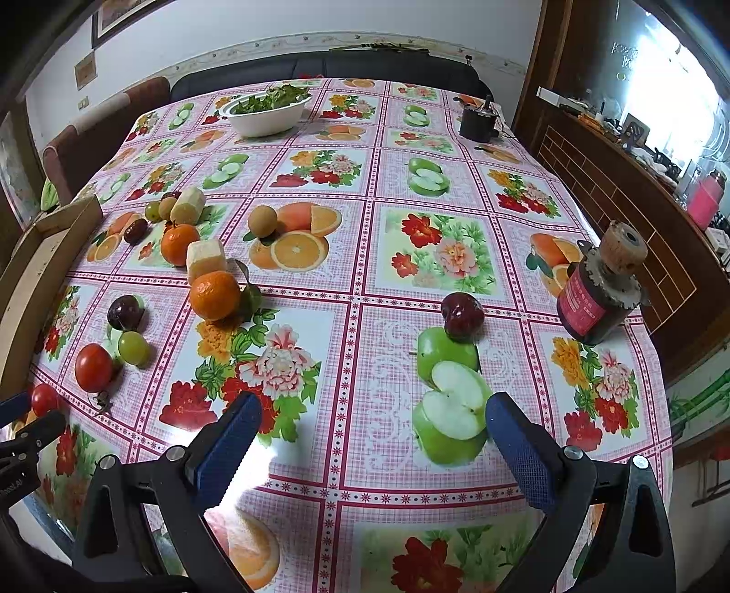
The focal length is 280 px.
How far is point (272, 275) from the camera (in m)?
0.20
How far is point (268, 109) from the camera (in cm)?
32.8
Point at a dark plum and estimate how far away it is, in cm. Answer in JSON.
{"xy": [462, 317], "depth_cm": 16.2}
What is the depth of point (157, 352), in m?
0.15
